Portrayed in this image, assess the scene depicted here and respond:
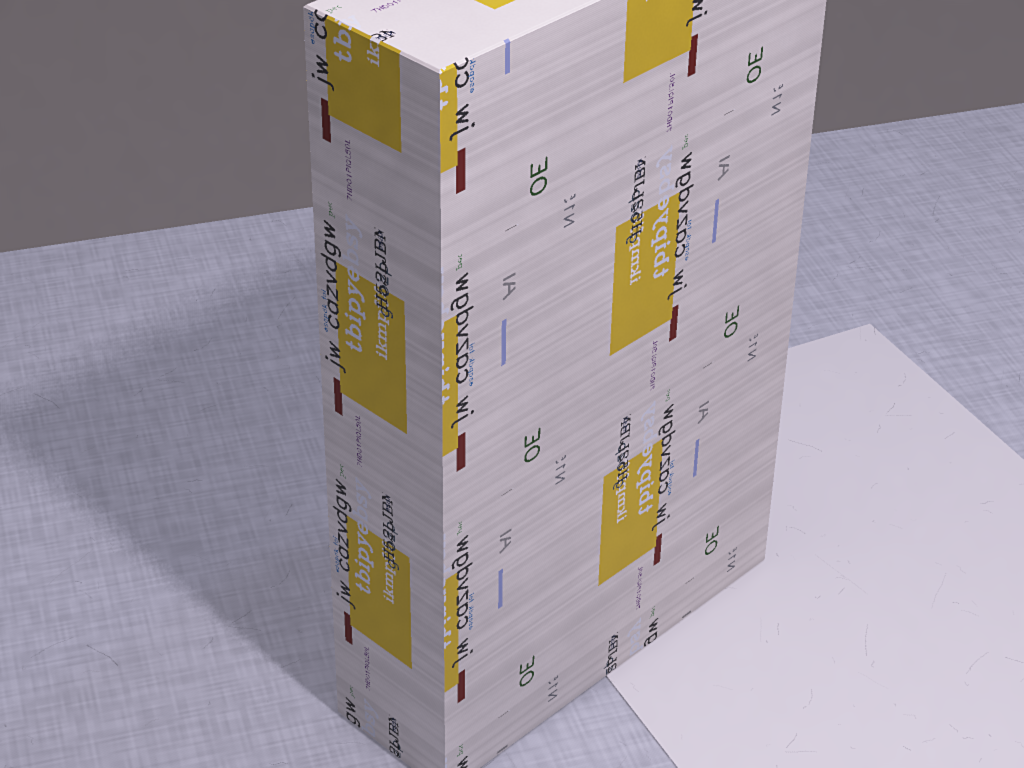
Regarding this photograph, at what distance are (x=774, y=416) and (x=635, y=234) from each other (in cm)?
15.5

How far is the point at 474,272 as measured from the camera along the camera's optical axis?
65.4 cm

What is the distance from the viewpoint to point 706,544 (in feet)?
2.760

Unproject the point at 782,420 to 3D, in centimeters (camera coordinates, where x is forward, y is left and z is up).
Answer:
(96.4, -12.3, -1.7)

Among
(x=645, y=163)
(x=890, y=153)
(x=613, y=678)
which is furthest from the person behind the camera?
(x=890, y=153)

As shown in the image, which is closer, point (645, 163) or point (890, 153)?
point (645, 163)

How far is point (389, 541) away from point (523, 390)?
0.075 metres

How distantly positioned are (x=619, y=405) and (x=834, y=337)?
0.967 feet

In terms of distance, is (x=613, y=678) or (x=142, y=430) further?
(x=142, y=430)

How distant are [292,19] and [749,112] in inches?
99.98

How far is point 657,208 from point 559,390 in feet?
0.229

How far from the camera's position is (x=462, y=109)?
2.022 ft

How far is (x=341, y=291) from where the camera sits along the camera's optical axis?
68.5cm

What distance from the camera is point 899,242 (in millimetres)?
1090

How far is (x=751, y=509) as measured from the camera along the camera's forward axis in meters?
0.857

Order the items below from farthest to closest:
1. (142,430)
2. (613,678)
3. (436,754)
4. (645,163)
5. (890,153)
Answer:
(890,153) → (142,430) → (613,678) → (436,754) → (645,163)

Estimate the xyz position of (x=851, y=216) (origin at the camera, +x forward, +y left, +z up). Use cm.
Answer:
(111.0, -17.8, 8.8)

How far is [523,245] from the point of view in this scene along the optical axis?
26.24 inches

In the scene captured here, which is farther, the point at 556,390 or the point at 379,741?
the point at 379,741

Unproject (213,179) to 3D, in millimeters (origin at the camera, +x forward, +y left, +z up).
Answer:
(2811, 396, 272)

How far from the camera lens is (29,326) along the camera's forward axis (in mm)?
1018

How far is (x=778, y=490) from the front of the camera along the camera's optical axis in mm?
923

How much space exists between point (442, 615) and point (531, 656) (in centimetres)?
6.6
